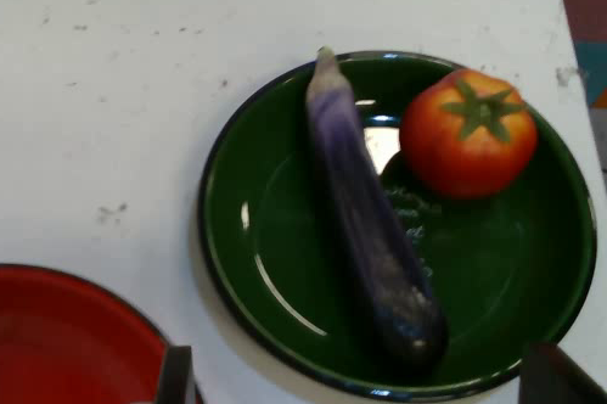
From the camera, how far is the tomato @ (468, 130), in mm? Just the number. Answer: 411
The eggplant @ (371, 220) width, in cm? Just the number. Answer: 3.4
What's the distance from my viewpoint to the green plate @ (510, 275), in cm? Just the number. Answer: 43.6
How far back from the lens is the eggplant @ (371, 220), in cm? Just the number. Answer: 41.0
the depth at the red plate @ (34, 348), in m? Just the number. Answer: 0.416
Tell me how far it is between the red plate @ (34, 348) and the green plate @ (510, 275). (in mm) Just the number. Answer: 279
